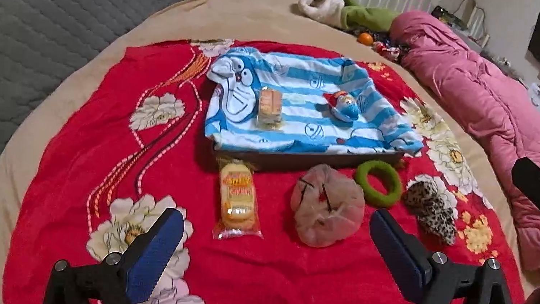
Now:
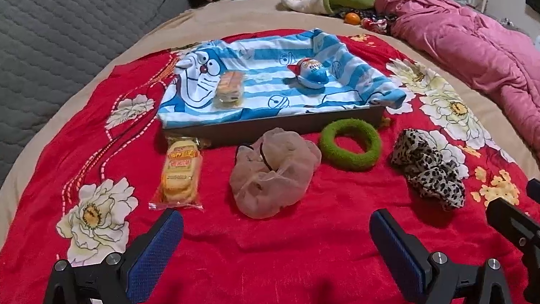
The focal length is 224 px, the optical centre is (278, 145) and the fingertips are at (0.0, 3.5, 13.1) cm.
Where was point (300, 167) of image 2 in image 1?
[355, 210]
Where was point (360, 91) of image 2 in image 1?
[384, 133]
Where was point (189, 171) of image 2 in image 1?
[251, 201]
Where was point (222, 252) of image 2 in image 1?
[286, 276]
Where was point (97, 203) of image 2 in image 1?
[145, 226]
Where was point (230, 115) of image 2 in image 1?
[282, 145]
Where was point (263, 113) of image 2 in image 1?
[312, 148]
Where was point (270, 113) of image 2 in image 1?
[318, 148]
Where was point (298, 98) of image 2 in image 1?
[331, 129]
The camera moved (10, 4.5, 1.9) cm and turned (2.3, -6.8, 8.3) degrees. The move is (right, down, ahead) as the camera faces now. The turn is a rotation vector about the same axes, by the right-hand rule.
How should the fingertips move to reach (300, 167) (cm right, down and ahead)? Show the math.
In image 1: (355, 210)
Lens distortion: too large to triangulate
Depth ~ 19.0 cm
Right of the camera = (x - centre x) * depth / focal length = (300 - 278) * 19.0 / 224 = 1.9 cm
Down from the camera = (y - centre y) * depth / focal length = (167 - 145) * 19.0 / 224 = 1.9 cm
Offset = (right, down, depth) - fingertips = (1.9, 1.9, 19.0) - (0.0, 3.5, 13.1) = (1.9, -1.6, 5.9) cm
Is that point where the fingertips would close? no
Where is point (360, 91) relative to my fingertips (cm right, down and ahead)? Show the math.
In image 1: (384, 133)
Lens distortion: too large to triangulate
Depth ~ 32.3 cm
Right of the camera ~ 12.7 cm
Down from the camera ~ -8.3 cm
Offset = (right, down, depth) - fingertips = (12.7, -8.3, 32.3) - (0.0, 3.5, 13.1) = (12.7, -11.8, 19.2) cm
Is that point where the fingertips would close? no
